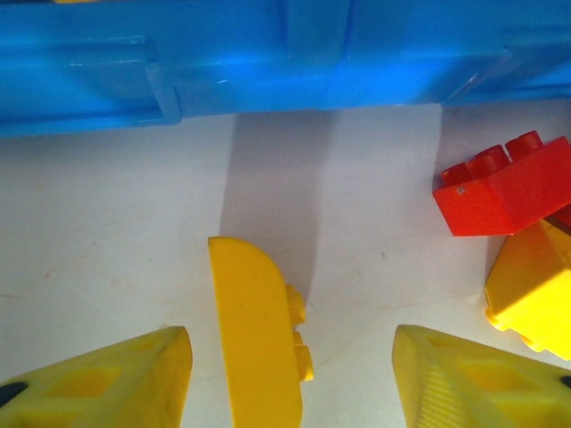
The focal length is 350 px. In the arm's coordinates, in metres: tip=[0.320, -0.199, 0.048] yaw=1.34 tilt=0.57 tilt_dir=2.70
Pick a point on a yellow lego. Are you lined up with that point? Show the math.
Yellow lego: at (256, 343)
Spot straight below the gripper: (288, 337)
Gap right in the image ≈ -0.009 m
Gap up in the image ≈ -0.002 m
Image right, in the arm's axes = (cos(yaw), sin(yaw)) = (cos(1.34), sin(1.34)) = (0.229, 0.973)
Image up, in the arm's axes = (-sin(yaw), cos(yaw)) = (-0.973, 0.229)
Move = gap right * image right + gap up * image up = -0.009 * (0.229, 0.973) + (-0.002) * (-0.973, 0.229) = (0.000, -0.009) m
New position = tip + move = (0.320, -0.199) + (0.000, -0.009) = (0.320, -0.208) m
Length of the move = sqrt(0.000^2 + (-0.009)^2) = 0.009 m
Lined up (within 0.02 m)? 0.009 < 0.02, so yes
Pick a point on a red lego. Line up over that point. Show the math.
Red lego: at (500, 187)
Spot straight below the gripper: (288, 337)
Gap right in the image ≈ 0.063 m
Gap up in the image ≈ 0.043 m
Image right, in the arm's axes = (cos(yaw), sin(yaw)) = (cos(1.34), sin(1.34)) = (0.229, 0.973)
Image up, in the arm's axes = (-sin(yaw), cos(yaw)) = (-0.973, 0.229)
Move = gap right * image right + gap up * image up = 0.063 * (0.229, 0.973) + 0.043 * (-0.973, 0.229) = (-0.027, 0.071) m
New position = tip + move = (0.320, -0.199) + (-0.027, 0.071) = (0.293, -0.128) m
Length of the move = sqrt((-0.027)^2 + 0.071^2) = 0.076 m
Lined up to begin with (within 0.02 m)? 0.076 >= 0.02, so no
